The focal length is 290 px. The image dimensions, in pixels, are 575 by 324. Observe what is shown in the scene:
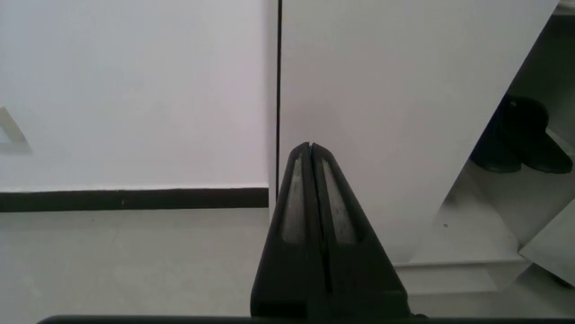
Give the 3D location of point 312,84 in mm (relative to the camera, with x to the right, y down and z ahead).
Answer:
(29, -87, 319)

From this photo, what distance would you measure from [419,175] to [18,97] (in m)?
0.850

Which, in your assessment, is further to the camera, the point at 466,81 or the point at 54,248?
the point at 54,248

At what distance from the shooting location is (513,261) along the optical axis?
24.97 inches

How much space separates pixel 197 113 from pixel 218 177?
20.7 centimetres

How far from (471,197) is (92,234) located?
1031mm

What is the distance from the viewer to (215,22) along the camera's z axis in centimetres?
57.0

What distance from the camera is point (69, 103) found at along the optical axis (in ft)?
2.197

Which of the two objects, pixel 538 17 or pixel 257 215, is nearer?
pixel 538 17

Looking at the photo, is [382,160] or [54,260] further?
[54,260]

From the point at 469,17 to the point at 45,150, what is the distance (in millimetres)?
935

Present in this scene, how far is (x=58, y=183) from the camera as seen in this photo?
0.822m

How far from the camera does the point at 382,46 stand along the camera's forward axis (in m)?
0.300

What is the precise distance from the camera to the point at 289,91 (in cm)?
32.1

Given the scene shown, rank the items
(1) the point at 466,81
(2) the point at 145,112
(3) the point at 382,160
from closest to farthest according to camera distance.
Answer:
(1) the point at 466,81 < (3) the point at 382,160 < (2) the point at 145,112

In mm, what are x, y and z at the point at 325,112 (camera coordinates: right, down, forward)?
(47, -61, 345)

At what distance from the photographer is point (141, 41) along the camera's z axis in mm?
590

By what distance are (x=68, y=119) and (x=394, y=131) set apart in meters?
0.735

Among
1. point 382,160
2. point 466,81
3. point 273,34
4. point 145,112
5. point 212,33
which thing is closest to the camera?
point 273,34

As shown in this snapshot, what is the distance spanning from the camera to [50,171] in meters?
0.794

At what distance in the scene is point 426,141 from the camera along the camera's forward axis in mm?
390

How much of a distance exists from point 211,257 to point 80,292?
31.8 cm

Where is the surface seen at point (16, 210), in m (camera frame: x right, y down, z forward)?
(-0.799, 0.136, 0.863)
